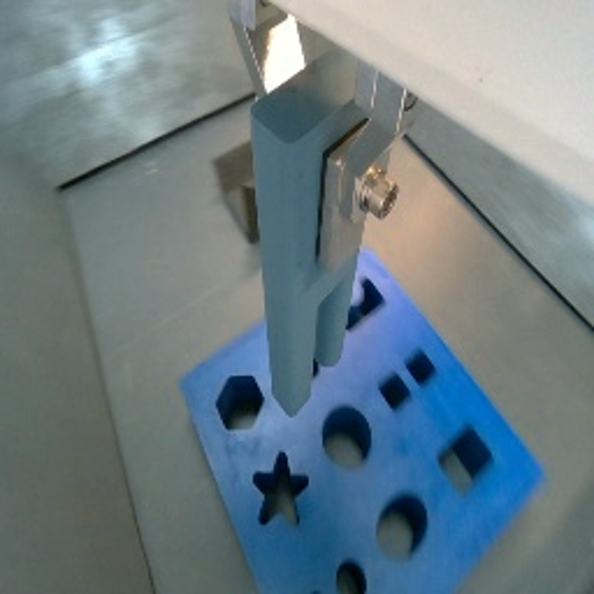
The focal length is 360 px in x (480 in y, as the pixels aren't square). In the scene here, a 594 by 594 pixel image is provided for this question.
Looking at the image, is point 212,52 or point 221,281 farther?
point 212,52

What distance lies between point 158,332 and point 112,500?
0.147 meters

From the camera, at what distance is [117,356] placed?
411mm

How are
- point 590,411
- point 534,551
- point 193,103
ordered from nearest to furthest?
1. point 534,551
2. point 590,411
3. point 193,103

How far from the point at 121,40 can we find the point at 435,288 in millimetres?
531

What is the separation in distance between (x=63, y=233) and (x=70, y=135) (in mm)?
125

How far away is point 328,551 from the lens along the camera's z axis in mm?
275

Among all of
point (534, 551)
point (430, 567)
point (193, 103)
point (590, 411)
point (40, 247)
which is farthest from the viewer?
point (193, 103)

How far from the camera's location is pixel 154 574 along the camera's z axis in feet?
1.030

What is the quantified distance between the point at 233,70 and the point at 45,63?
275 millimetres

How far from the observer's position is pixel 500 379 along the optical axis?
0.386 m

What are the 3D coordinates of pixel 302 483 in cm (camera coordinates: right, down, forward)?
(1.1, 11.8, 31.0)

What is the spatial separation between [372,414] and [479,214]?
302 millimetres

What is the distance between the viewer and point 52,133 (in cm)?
52.4

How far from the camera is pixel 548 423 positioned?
0.363m

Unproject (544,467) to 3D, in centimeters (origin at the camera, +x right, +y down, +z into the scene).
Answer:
(24.4, 12.1, 34.5)

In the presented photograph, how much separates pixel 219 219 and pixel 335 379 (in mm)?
258

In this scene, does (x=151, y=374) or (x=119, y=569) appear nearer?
(x=119, y=569)

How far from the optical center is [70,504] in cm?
29.6

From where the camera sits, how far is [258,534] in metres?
0.281

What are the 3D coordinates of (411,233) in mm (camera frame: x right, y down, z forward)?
(162, -66, 483)

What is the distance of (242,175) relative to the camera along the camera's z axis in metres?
0.520

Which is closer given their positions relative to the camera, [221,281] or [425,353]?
[425,353]
